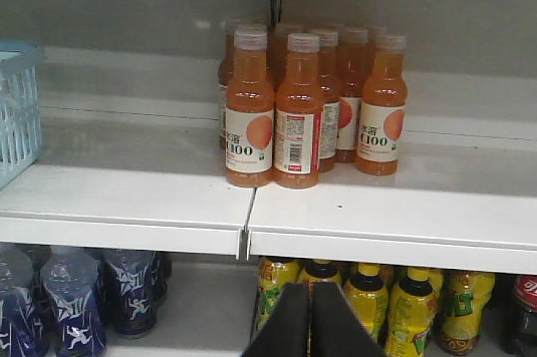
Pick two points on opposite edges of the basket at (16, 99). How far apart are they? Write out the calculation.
Actual size ≈ 17.6 cm
Edge pixels: (16, 42), (16, 175)
Apparent size = 175 - 42 = 133 px
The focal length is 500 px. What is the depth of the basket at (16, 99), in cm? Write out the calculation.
Depth = focal length × actual size / apparent size = 500 × 17.6 / 133 = 66.2 cm
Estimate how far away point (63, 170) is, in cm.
67.1
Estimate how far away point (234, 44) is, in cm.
62.0
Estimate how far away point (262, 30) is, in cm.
61.3
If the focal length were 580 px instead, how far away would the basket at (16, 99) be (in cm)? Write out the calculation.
Depth = focal length × actual size / apparent size = 580 × 17.6 / 133 = 76.8 cm
